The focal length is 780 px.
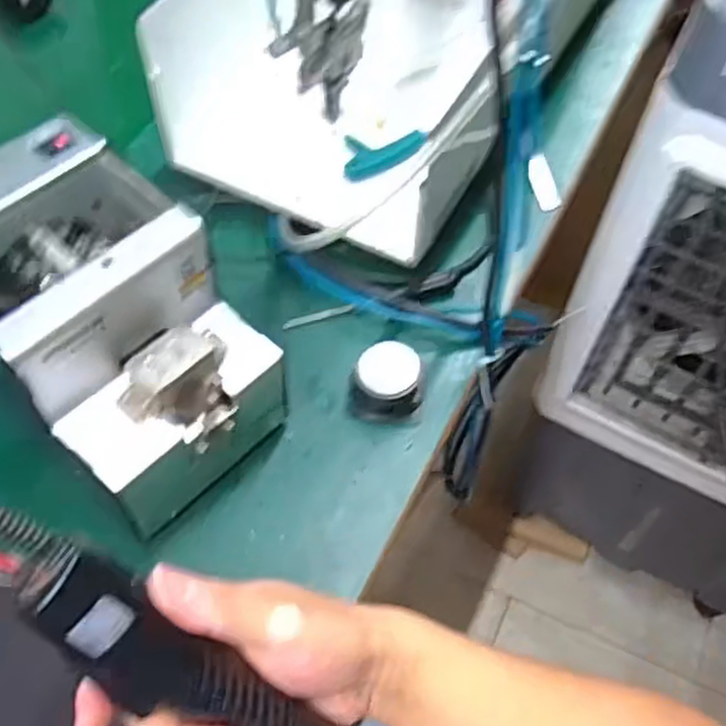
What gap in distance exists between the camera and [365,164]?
618 millimetres

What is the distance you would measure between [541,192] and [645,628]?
800 millimetres

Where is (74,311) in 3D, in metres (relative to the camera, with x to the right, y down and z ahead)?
(-0.146, -0.025, 0.401)

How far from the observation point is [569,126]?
2.539ft

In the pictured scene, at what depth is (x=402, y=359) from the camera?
1.720ft

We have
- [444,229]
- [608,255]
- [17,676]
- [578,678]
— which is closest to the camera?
[578,678]

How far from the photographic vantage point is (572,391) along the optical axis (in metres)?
0.902

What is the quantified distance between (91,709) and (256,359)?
0.211 m

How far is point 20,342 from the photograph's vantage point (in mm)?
386

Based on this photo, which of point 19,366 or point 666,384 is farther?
point 666,384

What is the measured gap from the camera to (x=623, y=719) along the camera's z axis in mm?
370

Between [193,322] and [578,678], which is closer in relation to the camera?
[578,678]

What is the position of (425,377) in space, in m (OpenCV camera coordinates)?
(0.045, 0.011, 0.552)

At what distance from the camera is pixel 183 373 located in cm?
43.4

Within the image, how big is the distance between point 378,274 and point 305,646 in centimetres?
31.8

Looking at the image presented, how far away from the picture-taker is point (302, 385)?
1.809 feet

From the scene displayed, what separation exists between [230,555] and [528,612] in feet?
2.859

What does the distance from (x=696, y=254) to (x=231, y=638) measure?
22.67 inches

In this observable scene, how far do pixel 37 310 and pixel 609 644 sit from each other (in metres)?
1.048

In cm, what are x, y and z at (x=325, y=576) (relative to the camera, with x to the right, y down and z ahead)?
(-2.3, 13.1, 47.1)

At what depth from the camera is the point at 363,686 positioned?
37.1 cm

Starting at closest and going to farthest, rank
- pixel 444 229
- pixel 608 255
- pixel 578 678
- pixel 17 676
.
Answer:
pixel 578 678
pixel 17 676
pixel 444 229
pixel 608 255

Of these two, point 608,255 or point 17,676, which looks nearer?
point 17,676
